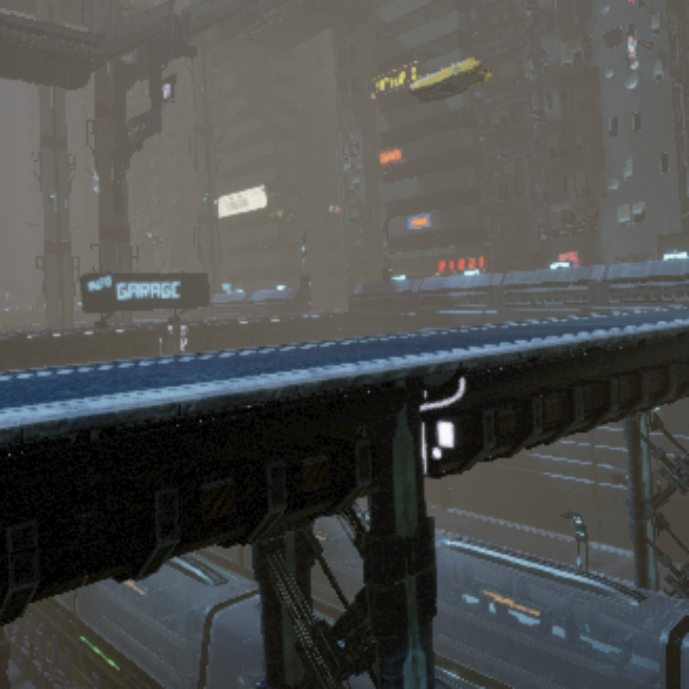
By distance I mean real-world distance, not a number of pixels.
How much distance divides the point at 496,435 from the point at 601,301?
27.2m

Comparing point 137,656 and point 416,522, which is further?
point 137,656

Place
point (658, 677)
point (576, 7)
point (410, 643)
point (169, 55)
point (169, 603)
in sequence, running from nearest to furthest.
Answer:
point (410, 643) < point (658, 677) < point (169, 603) < point (169, 55) < point (576, 7)

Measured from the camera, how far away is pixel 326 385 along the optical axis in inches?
257

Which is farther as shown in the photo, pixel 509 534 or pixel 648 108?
pixel 648 108

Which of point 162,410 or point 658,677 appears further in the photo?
point 658,677

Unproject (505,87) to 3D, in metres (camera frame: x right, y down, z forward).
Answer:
(12.25, -20.07, 51.42)

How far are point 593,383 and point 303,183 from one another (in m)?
63.5

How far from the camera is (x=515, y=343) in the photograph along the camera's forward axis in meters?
10.4

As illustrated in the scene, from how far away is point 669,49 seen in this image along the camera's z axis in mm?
43058

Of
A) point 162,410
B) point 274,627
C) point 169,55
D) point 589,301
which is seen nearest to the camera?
point 162,410

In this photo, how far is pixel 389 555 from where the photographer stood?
9.32 metres

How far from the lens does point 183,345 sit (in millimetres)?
40883

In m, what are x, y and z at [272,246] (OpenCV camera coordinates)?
(-8.25, -11.13, 73.53)

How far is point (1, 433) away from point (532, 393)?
9.70 m

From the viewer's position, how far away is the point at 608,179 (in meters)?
46.5

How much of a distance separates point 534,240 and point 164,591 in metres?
38.7

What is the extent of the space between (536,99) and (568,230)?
967cm

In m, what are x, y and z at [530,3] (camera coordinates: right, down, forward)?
(13.24, -24.72, 47.50)

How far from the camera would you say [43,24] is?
37673 millimetres

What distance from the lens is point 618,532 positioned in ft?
117

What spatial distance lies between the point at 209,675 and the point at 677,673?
11.5m

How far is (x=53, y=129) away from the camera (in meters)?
54.2
